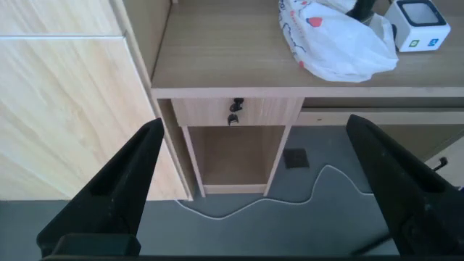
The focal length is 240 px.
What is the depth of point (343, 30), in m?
0.424
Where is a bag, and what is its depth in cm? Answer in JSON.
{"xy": [344, 50], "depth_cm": 43.3}
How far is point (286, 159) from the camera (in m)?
1.147
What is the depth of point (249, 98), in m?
0.512
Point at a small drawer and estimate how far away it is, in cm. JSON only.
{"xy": [270, 111], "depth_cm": 55.2}
